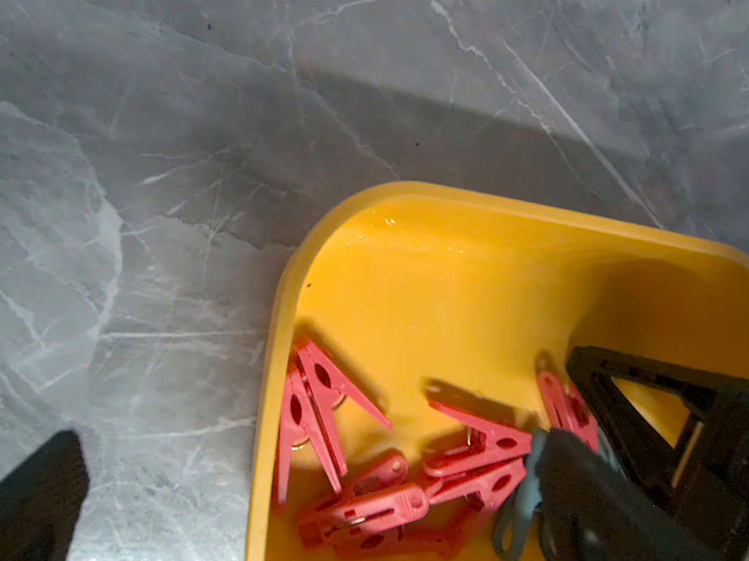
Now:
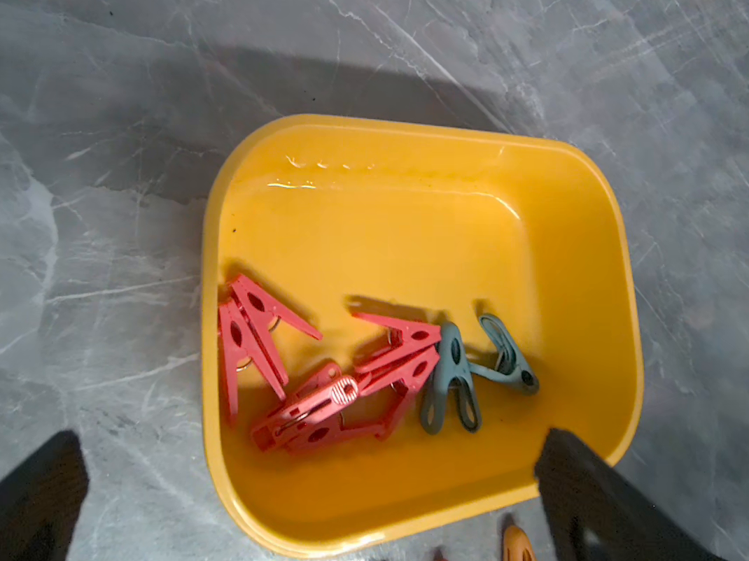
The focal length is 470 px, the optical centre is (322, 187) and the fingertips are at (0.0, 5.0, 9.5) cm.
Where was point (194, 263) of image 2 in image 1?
[260, 316]
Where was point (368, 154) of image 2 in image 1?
[478, 228]
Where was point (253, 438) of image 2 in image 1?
[299, 532]
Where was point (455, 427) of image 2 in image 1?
[536, 559]
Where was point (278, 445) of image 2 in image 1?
[325, 545]
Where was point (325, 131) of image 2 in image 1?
[436, 202]
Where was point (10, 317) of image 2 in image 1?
[63, 348]
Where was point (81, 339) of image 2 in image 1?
[131, 383]
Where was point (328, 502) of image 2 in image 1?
out of view
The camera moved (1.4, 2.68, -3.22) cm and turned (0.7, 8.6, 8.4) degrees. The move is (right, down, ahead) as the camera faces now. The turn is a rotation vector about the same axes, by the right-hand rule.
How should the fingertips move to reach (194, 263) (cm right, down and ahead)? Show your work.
In image 1: (260, 316)
Lens distortion: small
Corrected for the turn = (260, 316) rotated by (-0.7, -8.6, -8.4) degrees = (207, 339)
Shift in y = 339 - 263 = 76 px
Pixels from centre = 339 - 187 = 152 px
Depth = (focal length * move down - pixels from centre * move ahead) / shift = (470 * 2.68 - 152 * (-3.22)) / 76 = (1259.6 - (-489.44)) / 76 = 1749.04 / 76 = 23.0 cm
Right of the camera: about -6.3 cm
Down from the camera: about 3.5 cm
From the fingertips = (right, down, depth) - fingertips = (-6.3, 3.5, 23.0) - (0.0, 5.0, 9.5) = (-6.3, -1.5, 13.5) cm
If I closed now, would that point be between the fingertips? no
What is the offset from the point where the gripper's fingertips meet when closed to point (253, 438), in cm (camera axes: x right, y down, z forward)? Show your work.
In image 1: (299, 532)
Lens distortion: small
Corrected for the turn = (299, 532) rotated by (-0.7, -8.6, -8.4) degrees = (280, 550)
Shift in y = 550 - 438 = 112 px
Pixels from centre = 550 - 187 = 363 px
Depth = (focal length * move down - pixels from centre * move ahead) / shift = (470 * 2.68 - 363 * (-3.22)) / 112 = (1259.6 - (-1168.86)) / 112 = 2428.46 / 112 = 21.7 cm
Right of the camera: about -3.2 cm
Down from the camera: about 10.9 cm
From the fingertips = (right, down, depth) - fingertips = (-3.2, 10.9, 21.7) - (0.0, 5.0, 9.5) = (-3.2, 5.9, 12.2) cm
If I closed now, would that point be between the fingertips? no
